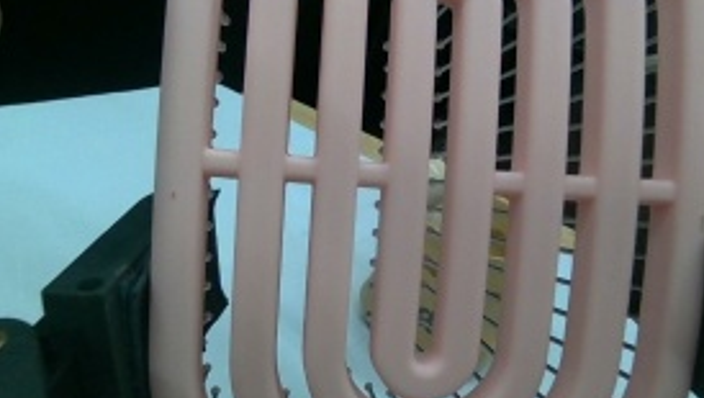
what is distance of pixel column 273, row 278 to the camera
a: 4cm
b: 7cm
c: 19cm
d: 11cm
b: 7cm
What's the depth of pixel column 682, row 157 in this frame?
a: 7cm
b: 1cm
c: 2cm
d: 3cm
a: 7cm
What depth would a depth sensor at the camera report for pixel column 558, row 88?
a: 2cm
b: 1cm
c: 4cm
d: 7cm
d: 7cm
